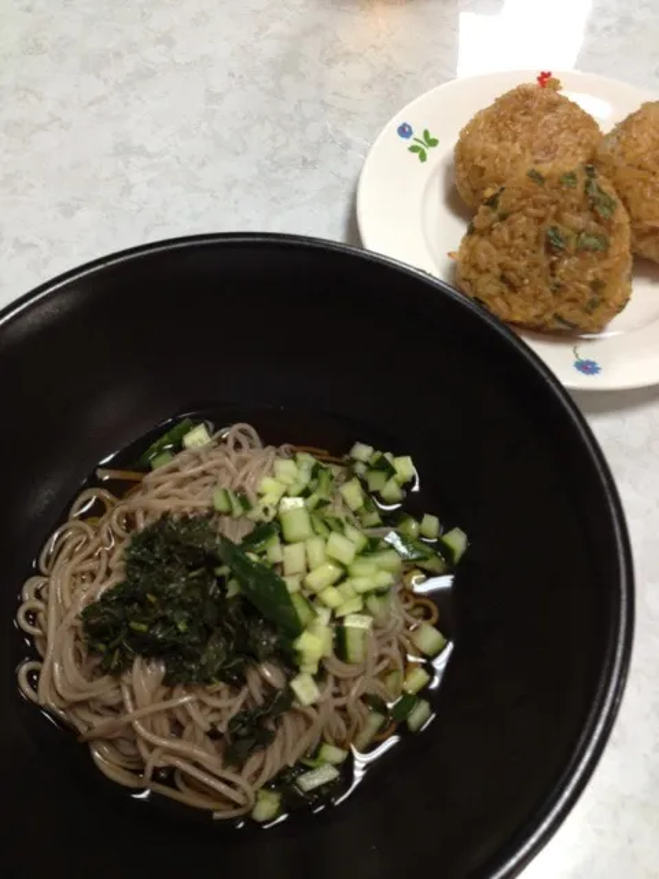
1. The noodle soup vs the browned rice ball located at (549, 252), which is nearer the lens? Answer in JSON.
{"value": "noodle soup"}
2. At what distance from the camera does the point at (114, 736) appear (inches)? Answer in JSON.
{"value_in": 16}
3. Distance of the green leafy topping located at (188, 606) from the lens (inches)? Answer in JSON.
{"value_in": 16}
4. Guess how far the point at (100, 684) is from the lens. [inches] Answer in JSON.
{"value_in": 16}
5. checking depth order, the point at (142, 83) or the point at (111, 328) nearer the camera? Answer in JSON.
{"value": "point at (111, 328)"}
